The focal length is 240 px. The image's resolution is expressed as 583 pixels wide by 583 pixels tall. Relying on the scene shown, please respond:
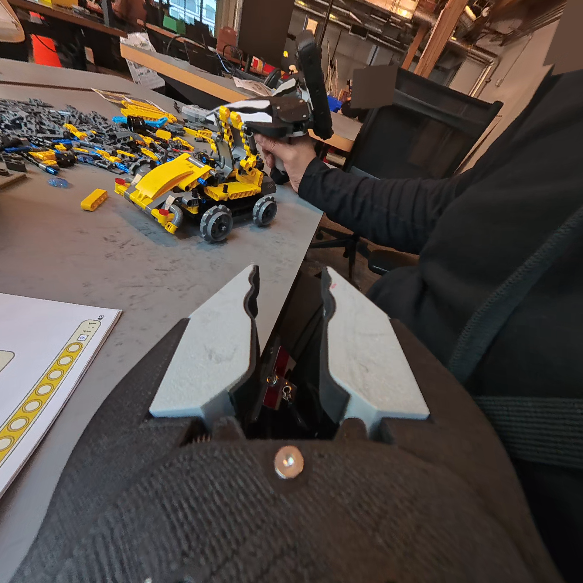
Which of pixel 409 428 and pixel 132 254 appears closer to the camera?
pixel 409 428

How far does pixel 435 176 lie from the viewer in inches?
44.01

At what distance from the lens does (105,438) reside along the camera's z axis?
5.7 cm

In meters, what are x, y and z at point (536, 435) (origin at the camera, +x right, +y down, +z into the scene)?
(0.123, 0.072, 0.123)

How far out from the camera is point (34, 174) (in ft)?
0.825

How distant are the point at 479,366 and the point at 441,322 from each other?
5.1 centimetres

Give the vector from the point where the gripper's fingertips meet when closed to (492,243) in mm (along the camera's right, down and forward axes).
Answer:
(154, -22, 34)

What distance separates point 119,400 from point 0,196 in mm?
278

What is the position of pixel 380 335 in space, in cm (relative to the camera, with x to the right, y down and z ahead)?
(3.1, 1.5, 8.6)

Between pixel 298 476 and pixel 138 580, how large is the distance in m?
0.028

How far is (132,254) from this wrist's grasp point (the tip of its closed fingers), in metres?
0.149

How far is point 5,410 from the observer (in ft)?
0.362

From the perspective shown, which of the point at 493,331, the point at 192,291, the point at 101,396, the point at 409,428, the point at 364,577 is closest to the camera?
the point at 364,577

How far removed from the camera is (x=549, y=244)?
0.467 ft

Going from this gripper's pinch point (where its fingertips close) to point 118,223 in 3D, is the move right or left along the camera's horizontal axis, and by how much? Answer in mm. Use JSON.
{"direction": "left", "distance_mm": 167}

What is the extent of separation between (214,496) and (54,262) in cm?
21.6

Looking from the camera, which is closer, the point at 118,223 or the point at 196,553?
the point at 196,553

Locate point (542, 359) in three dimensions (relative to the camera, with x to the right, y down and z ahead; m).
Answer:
(0.132, 0.036, 0.128)

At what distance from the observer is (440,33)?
9.029 ft

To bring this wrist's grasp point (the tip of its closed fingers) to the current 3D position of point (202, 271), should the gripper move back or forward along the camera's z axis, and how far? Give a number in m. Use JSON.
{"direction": "forward", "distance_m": 0.070}

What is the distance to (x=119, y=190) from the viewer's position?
24.2 centimetres

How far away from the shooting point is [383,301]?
0.851 feet

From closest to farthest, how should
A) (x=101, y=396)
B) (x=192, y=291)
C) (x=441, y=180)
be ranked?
(x=101, y=396), (x=192, y=291), (x=441, y=180)

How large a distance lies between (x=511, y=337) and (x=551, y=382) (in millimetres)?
29

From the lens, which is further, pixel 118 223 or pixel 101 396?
pixel 118 223

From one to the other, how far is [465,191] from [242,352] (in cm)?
32.2

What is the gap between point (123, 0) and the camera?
2.974 m
